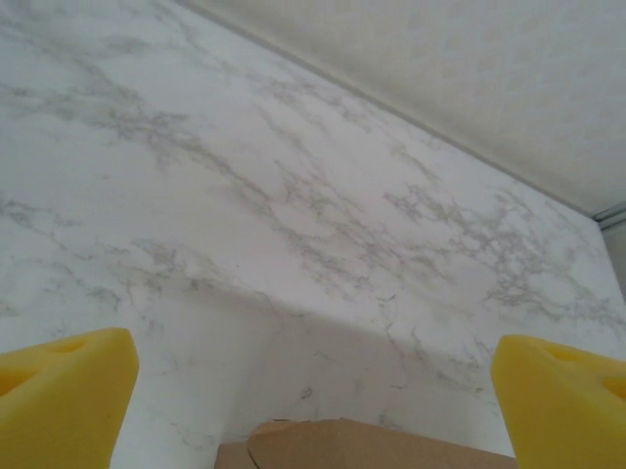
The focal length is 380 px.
Query: So how far away from us is the surface at column 405, row 54 in this picture, in inches? Digits only.
Result: 21.8
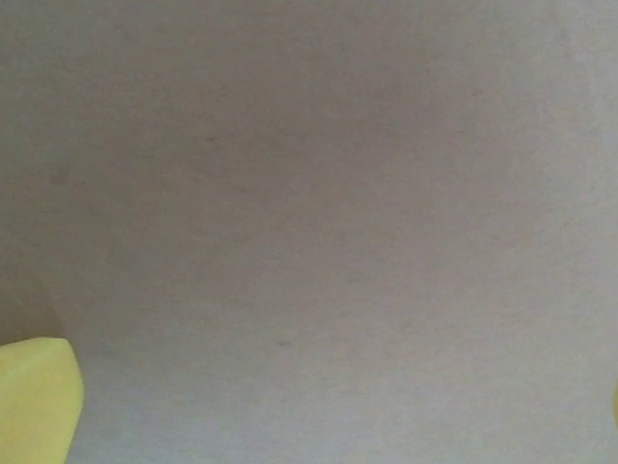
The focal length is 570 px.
Query: So how far away from us is the surface at column 407, row 149 in this picture, in inches? Digits only.
Result: 5.4
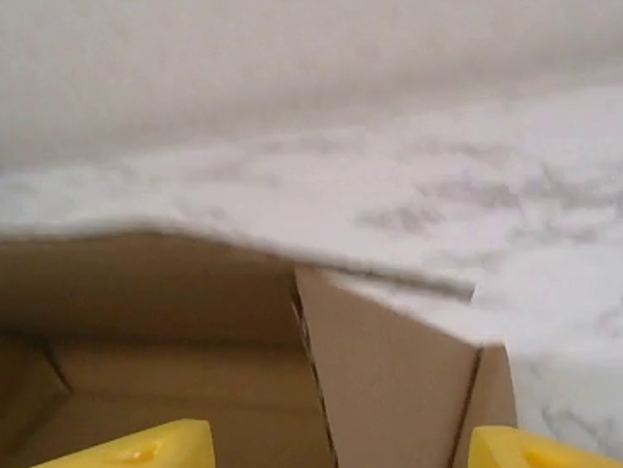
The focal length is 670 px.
Query: So how far away from us is the surface at column 388, row 140 in this picture, in inches? Digits only.
Result: 22.5
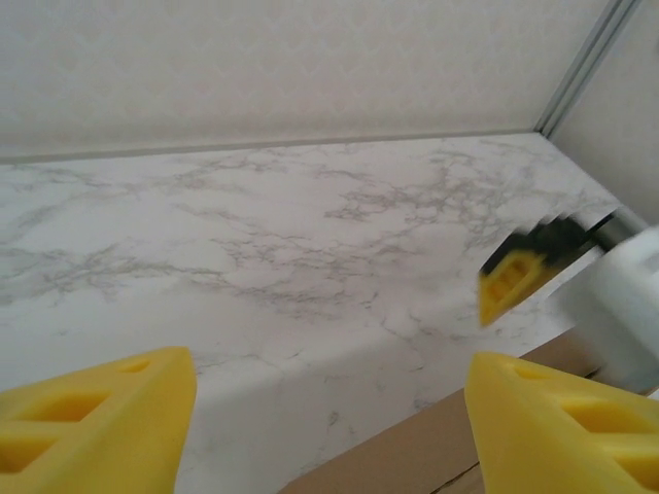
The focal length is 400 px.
Query: So how far away from us is the surface at column 96, row 136 in this picture, in inches? Digits only.
Result: 22.6
